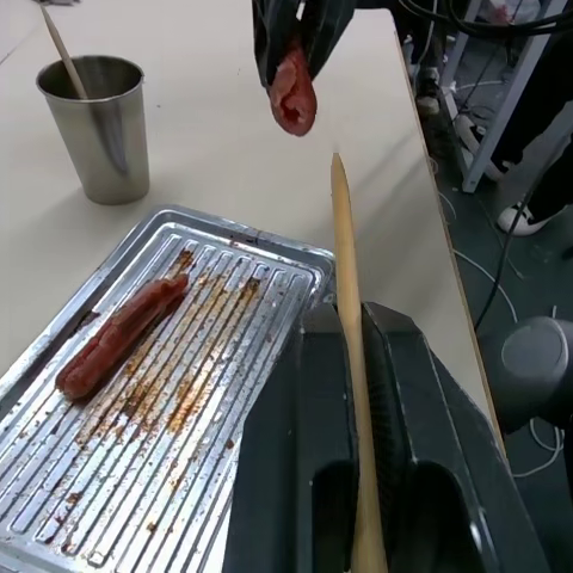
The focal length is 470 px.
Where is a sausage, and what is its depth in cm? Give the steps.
Position in the image: (293, 97)
Endpoints: (282, 61), (302, 135)
Size in the image = √((302 − 282)² + (135 − 61)²) = 77 px
Real size ≈ 2.7 cm
Distance = focal length × real size / size in the image = 470 × 2.7 / 77 = 16.5 cm
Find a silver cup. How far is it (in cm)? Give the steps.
Position in the image: (93, 127)
Endpoints: (88, 58), (97, 202)
Size in the image = √((97 − 88)² + (202 − 58)²) = 144 px
Real size ≈ 9.6 cm
Distance = focal length × real size / size in the image = 470 × 9.6 / 144 = 31.3 cm
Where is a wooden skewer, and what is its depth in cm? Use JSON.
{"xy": [346, 299], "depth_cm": 9.7}
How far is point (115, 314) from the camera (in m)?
0.266
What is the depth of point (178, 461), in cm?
22.4
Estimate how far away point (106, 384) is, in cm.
24.5
